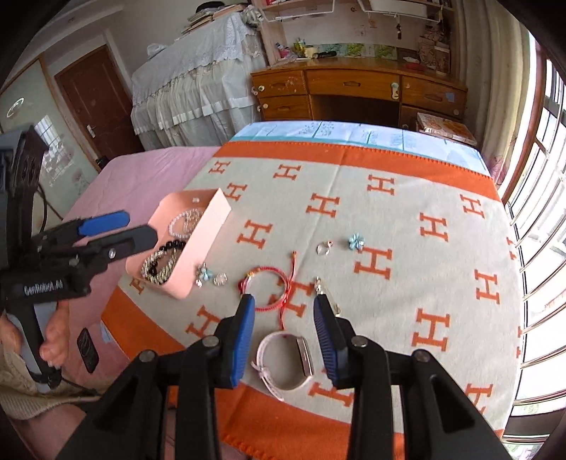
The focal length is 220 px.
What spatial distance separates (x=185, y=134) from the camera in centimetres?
142.1

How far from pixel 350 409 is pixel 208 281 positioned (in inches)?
9.49

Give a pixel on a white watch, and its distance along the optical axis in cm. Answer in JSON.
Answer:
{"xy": [283, 364], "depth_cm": 20.5}

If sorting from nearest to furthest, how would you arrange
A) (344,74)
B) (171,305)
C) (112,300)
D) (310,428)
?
(310,428) < (171,305) < (112,300) < (344,74)

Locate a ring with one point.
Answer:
(324, 248)

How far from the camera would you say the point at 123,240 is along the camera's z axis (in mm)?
114

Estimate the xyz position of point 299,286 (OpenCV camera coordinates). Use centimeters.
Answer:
(1.9, 5.1, 25.5)

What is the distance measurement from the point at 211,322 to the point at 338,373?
22.1cm

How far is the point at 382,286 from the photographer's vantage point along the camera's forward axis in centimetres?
23.1

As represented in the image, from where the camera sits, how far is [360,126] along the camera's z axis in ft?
1.504

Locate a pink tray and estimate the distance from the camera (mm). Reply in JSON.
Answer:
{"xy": [209, 244], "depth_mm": 319}

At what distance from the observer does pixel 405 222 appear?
273 millimetres

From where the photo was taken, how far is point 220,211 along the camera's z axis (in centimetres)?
33.5

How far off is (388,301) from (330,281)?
0.074 metres

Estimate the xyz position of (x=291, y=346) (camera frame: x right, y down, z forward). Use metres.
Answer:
(0.008, 0.110, 0.215)

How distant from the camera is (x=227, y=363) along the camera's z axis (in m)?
0.071

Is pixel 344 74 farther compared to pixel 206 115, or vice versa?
pixel 206 115

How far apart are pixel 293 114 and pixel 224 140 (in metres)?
0.542

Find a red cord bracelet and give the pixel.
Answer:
(269, 294)

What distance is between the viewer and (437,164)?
32.7 centimetres

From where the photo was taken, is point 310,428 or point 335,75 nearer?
point 310,428
